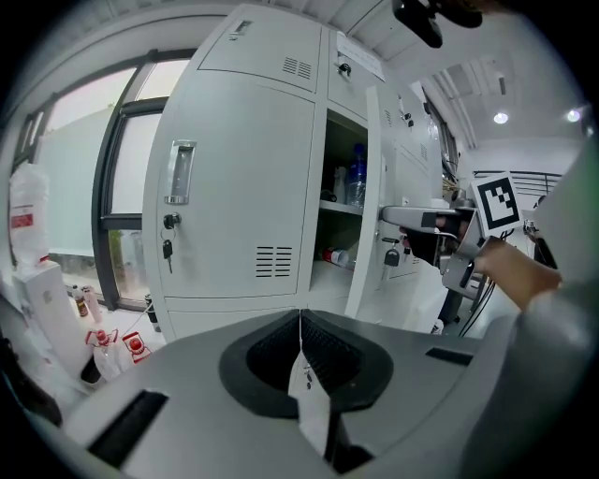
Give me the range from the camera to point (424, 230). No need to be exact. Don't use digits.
fifteen centimetres

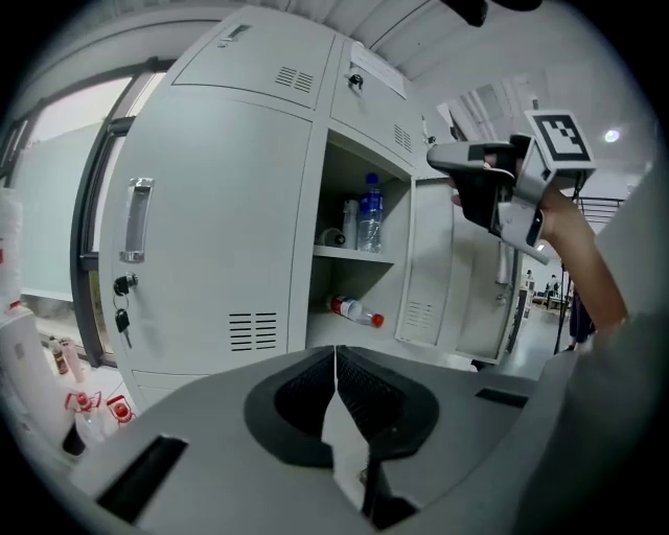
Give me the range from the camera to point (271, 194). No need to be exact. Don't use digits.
twenty centimetres

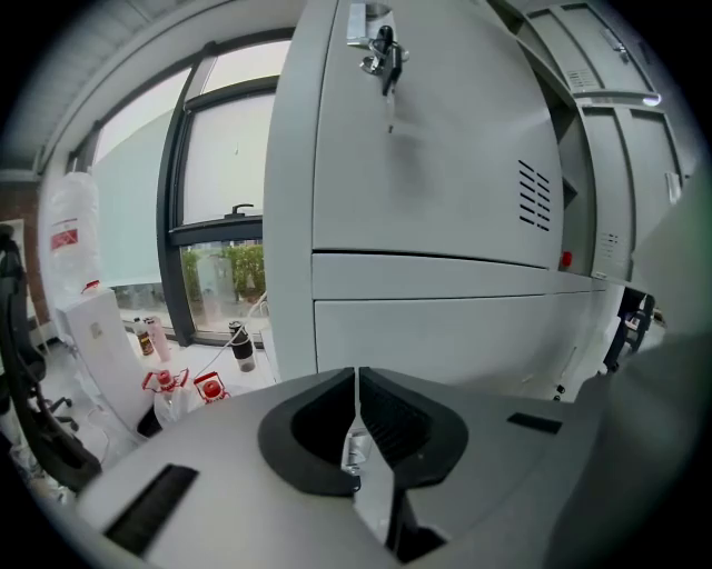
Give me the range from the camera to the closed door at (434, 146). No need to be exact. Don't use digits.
nine centimetres

